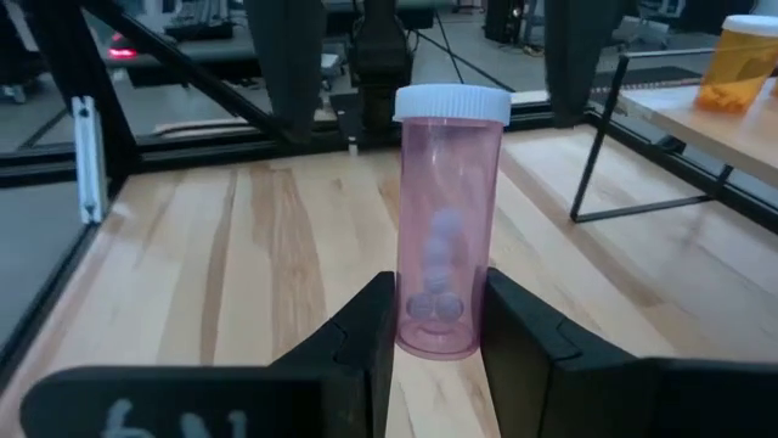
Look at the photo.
max dimension of the pink bottle (mm) = 63
width (the pink bottle) (mm) = 21
distance from camera to the pink bottle (mm) = 84
